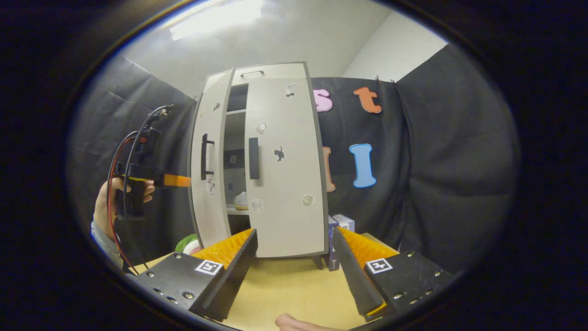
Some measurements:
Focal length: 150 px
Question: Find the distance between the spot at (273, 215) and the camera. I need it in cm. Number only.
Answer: 46.4

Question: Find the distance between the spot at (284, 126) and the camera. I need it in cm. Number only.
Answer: 50.3

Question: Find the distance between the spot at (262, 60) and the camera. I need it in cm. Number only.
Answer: 176.1

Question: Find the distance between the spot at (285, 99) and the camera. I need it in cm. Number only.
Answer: 52.1

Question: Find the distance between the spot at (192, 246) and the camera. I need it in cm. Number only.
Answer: 41.5

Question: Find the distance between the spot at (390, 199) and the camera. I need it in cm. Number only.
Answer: 86.6

